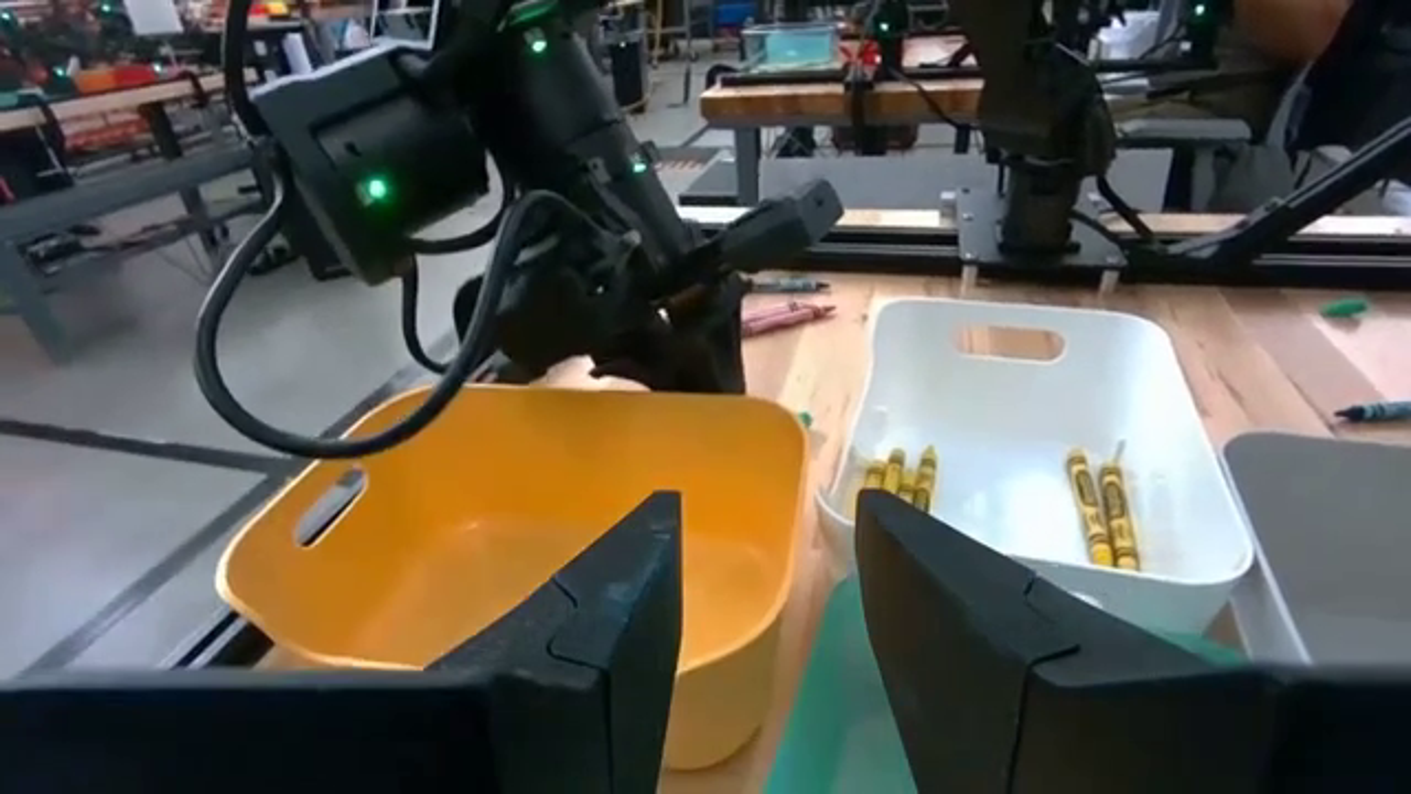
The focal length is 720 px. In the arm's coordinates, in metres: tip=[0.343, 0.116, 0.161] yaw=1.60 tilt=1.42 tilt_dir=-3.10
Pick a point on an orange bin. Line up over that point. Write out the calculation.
Orange bin: at (508, 550)
Spot straight below the gripper: below the image
Gap right in the image ≈ -0.122 m
Gap up in the image ≈ 0.186 m
Image right, in the arm's axes = (cos(yaw), sin(yaw)) = (cos(1.60), sin(1.60)) = (-0.029, 1.000)
Image up, in the arm's axes = (-sin(yaw), cos(yaw)) = (-1.000, -0.029)
Move = gap right × image right + gap up × image up = -0.122 × (-0.029, 1.000) + 0.186 × (-1.000, -0.029) = (-0.182, -0.127) m
Target = tip + move = (0.343, 0.116) + (-0.182, -0.127) = (0.161, -0.011) m
Distance to move = √((-0.182)² + (-0.127)²) = 0.222 m
Already lined up (within 0.02 m)? 0.222 ≥ 0.02, so no
